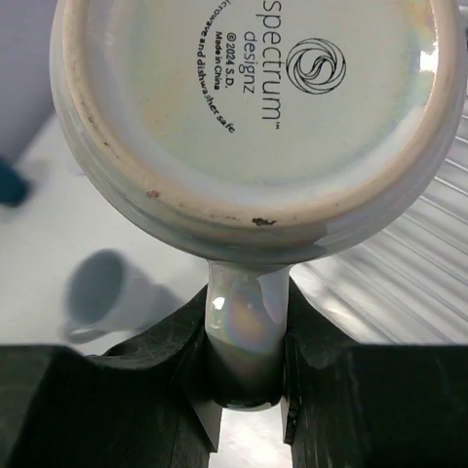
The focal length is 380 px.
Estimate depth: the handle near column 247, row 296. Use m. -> From where the picture was taken, the handle near column 247, row 296 is about 0.092 m away.
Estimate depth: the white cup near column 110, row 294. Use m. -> From where the picture was taken, the white cup near column 110, row 294 is about 0.440 m away.
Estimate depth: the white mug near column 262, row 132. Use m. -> From where the picture was taken, the white mug near column 262, row 132 is about 0.079 m away.
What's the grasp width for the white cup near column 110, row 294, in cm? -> The real width of the white cup near column 110, row 294 is roughly 9.1 cm.
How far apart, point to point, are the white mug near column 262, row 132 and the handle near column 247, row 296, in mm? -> The handle near column 247, row 296 lies at a distance from the white mug near column 262, row 132 of about 39 mm.
